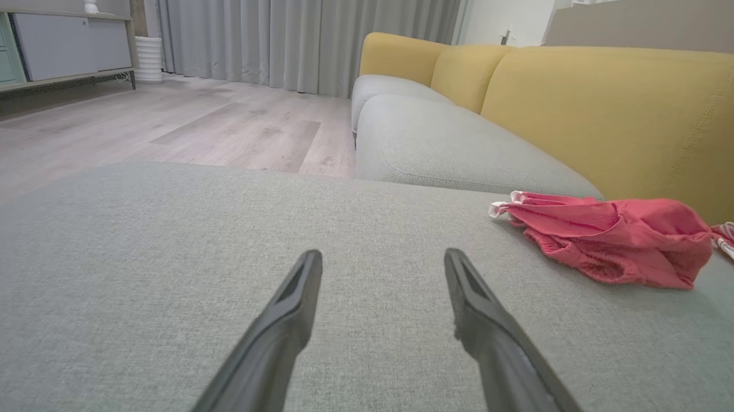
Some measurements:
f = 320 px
The breadth of the garment at (604,239) is about 75 millimetres.
The scene depth at the garment at (604,239) is 278 millimetres.
